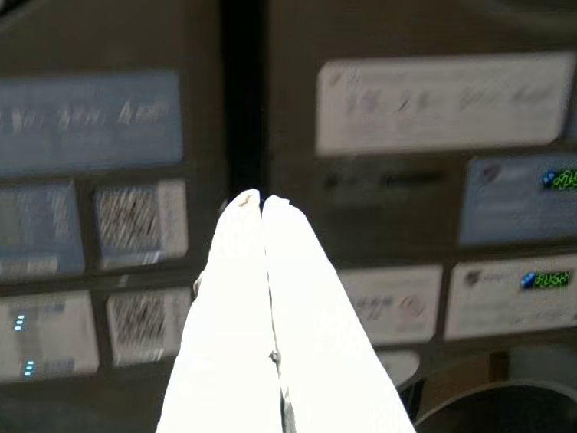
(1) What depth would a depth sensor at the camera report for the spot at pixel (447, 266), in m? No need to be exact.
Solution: approx. 0.67 m
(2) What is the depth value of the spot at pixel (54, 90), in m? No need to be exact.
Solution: approx. 0.50 m
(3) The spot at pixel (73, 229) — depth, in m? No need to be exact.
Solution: approx. 0.54 m
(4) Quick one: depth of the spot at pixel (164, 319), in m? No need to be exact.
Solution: approx. 0.61 m
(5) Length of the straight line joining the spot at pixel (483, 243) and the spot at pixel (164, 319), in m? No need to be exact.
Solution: approx. 0.41 m
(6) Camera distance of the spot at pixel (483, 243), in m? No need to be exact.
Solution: approx. 0.67 m
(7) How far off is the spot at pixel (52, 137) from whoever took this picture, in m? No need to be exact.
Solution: approx. 0.51 m
